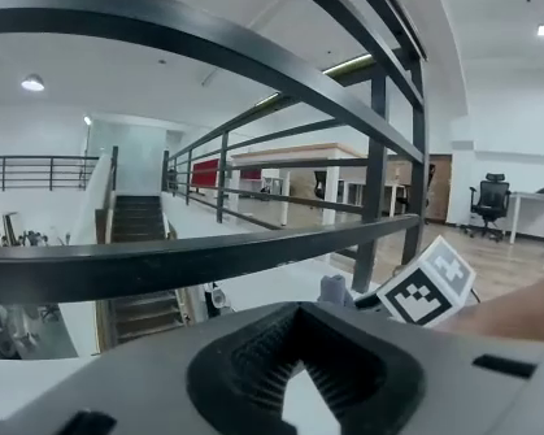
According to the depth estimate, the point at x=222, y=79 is 506 cm from the camera.
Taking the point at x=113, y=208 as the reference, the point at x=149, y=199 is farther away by 79 cm.
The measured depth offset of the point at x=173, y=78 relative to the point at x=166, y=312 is 145 cm.
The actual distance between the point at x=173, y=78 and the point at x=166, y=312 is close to 611 cm.
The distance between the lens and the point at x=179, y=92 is 514 cm.
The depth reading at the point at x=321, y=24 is 253 cm.
